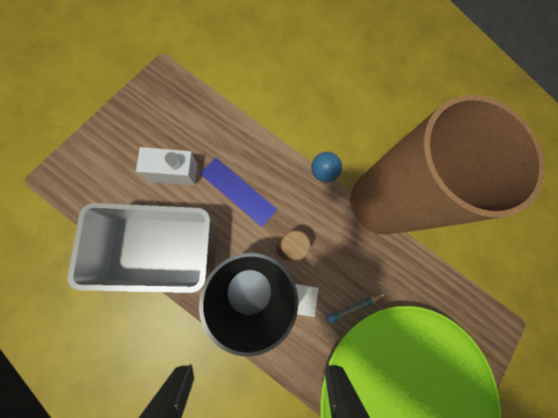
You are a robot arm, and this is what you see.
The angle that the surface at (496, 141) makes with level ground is 89 degrees.
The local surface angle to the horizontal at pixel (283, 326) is 85 degrees.
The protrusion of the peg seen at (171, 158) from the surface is 1.7 cm.
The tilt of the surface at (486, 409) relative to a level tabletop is 35 degrees.
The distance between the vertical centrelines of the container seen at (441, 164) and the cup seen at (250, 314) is 22.8 cm.
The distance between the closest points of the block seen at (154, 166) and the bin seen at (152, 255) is 4.7 cm.
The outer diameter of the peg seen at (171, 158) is 1.6 cm.
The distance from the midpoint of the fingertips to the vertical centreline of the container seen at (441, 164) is 22.8 cm.
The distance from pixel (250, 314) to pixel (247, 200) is 14.9 cm.
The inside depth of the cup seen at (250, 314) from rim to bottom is 10.1 cm.
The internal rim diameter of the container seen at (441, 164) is 9.8 cm.
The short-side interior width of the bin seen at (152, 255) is 7.8 cm.
